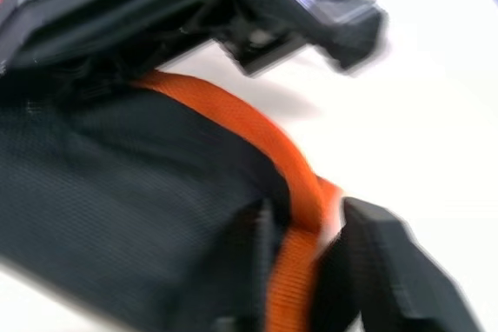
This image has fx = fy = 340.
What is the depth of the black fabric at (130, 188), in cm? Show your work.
True size ≈ 6.6 cm
Opposite edges: (71, 295), (178, 103)
Apparent size = √((178 − 71)² + (295 − 103)²) = 220 px
Depth = focal length × true size ÷ apparent size = 340 × 6.6 ÷ 220 = 10.2 cm
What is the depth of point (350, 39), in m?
0.09
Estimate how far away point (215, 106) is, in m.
0.12
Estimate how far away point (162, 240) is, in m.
0.10
